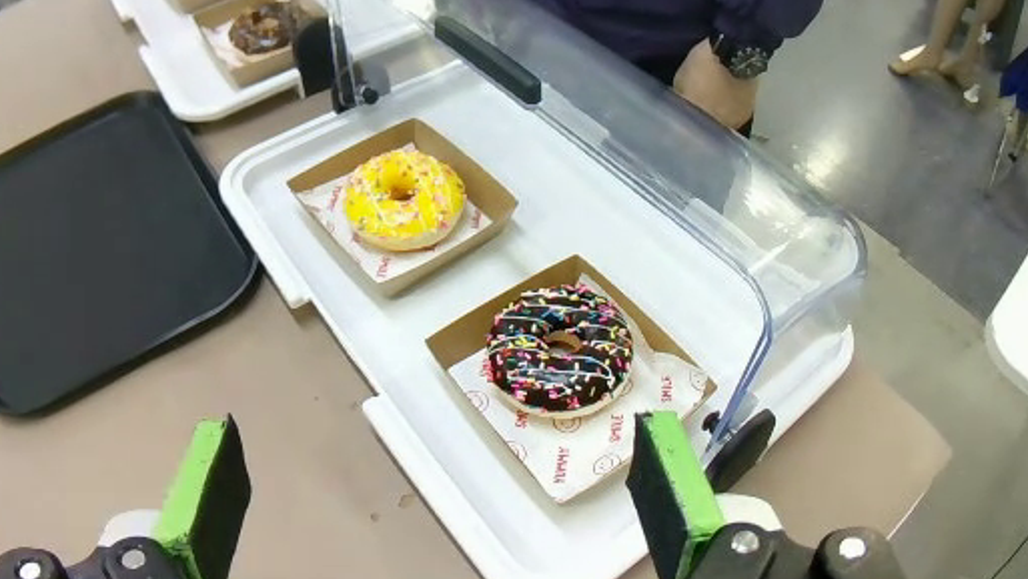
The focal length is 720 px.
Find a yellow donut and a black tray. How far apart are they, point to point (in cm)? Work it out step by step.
Yellow donut: at (405, 197), depth ~ 56.7 cm
Black tray: at (97, 243), depth ~ 57.2 cm
Offset across the image ~ 28.1 cm
Depth offset = 57.2 - 56.7 = 0.5 cm
Total distance = sqrt(offset across the image**2 + depth offset**2) = sqrt(28.1**2 + 0.5**2) = 28.1 cm
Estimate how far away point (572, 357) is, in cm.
44.0
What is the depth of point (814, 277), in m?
0.333
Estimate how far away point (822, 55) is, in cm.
222.6
